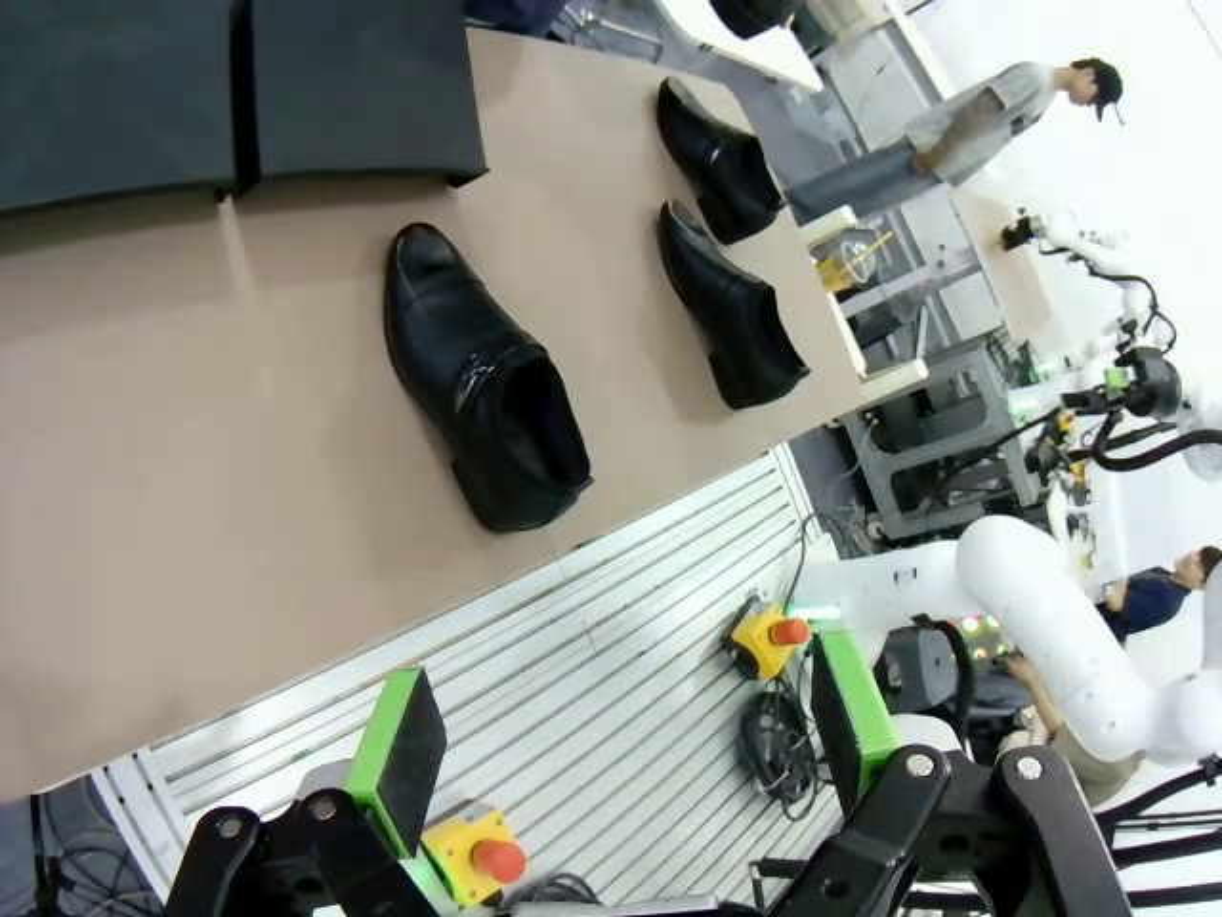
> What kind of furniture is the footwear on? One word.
Table
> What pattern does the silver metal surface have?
Parallel straight grooves
> Is the shoes located at (485, 383) small enough across to fit a 20 cm opening?
yep
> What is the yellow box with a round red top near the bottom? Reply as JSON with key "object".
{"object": "emergency stop button"}
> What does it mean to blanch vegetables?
Boil briefly, then cool in ice water
